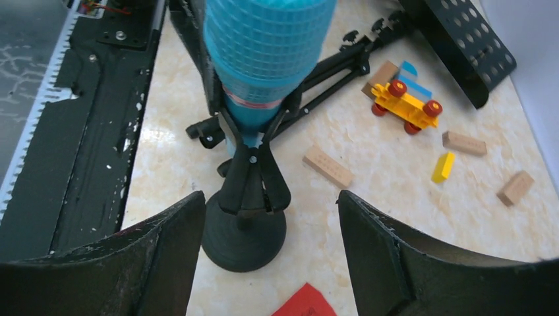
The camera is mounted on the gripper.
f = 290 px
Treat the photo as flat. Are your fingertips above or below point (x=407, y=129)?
below
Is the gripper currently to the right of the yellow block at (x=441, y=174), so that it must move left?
no
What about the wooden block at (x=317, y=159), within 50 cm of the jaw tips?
yes
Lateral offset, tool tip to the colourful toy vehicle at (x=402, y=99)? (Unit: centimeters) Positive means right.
19.9
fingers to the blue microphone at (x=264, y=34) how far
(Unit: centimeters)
8.8
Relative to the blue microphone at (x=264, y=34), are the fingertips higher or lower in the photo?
lower
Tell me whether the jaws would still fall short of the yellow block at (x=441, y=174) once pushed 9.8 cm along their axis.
yes
